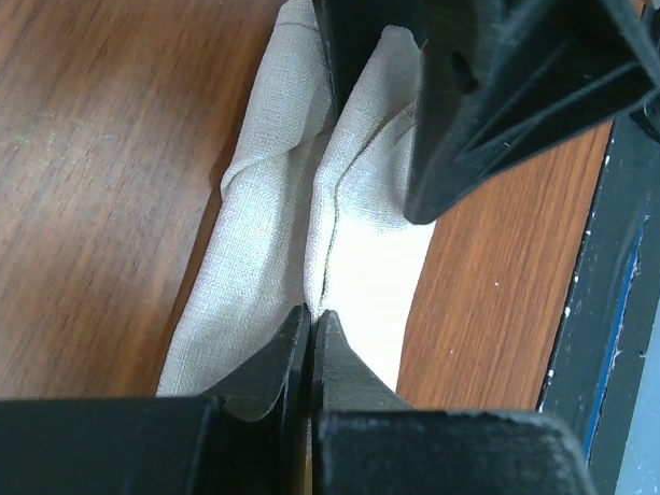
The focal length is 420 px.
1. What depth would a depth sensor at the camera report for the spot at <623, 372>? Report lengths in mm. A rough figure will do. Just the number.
304
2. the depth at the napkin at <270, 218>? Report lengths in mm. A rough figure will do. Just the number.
157
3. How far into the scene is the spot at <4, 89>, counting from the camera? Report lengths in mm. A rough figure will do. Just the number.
123
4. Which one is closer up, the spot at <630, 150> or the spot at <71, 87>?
spot at <71, 87>
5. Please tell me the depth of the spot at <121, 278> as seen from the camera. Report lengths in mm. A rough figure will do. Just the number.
140
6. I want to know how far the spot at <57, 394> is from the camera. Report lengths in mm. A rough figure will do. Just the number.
131
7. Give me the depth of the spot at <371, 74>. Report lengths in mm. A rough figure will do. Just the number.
146
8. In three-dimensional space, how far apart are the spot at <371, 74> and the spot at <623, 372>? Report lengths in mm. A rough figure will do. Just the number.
300
